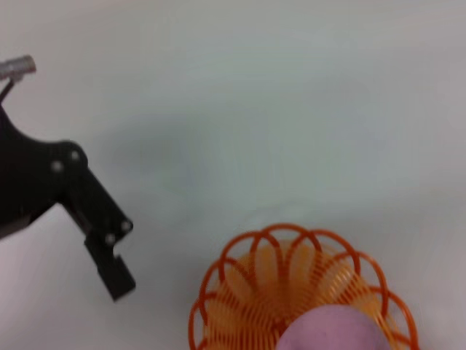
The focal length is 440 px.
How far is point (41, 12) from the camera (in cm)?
51.6
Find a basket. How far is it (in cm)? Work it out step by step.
Pixel: (285, 277)
Endpoints: (201, 286), (387, 286)
Apparent size = 387 − 201 = 186 px
True size ≈ 12.3 cm
Distance from the camera = focal length × true size ÷ apparent size = 440 × 12.3 ÷ 186 = 29.1 cm
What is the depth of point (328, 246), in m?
0.323
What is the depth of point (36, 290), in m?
0.326
